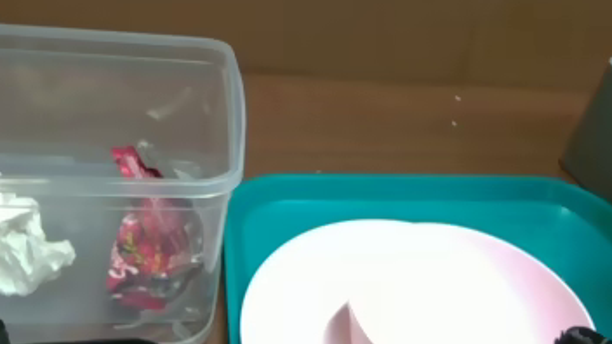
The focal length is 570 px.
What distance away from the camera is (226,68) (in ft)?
1.16

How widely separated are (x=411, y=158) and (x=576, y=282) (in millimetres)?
170

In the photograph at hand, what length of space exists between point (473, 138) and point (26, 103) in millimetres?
396

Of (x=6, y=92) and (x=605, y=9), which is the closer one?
(x=6, y=92)

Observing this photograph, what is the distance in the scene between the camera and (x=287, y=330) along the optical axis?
0.30m

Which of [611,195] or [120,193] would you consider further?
[611,195]

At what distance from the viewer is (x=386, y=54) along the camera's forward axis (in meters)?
0.63

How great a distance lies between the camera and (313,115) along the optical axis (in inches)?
21.62

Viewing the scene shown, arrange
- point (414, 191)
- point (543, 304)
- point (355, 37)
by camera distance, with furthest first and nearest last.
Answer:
point (355, 37) > point (414, 191) > point (543, 304)

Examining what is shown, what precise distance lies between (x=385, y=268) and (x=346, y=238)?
0.154 ft

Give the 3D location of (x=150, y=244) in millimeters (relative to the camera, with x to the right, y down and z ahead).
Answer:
(-73, 34, 264)

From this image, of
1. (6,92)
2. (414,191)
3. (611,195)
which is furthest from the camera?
(611,195)

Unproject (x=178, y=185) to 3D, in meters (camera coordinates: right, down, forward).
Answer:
(-0.055, 0.005, 0.241)

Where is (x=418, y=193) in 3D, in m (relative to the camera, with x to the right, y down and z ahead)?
(0.086, 0.016, 0.443)

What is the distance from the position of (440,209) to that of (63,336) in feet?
0.92

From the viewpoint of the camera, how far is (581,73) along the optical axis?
684 millimetres

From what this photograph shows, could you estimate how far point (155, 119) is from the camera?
406 millimetres

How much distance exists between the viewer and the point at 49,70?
1.244ft

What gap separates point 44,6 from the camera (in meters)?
0.55

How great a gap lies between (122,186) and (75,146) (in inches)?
7.90

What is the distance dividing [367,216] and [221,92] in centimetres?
14.3

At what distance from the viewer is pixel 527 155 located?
53.7cm

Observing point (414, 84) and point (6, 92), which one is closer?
point (6, 92)
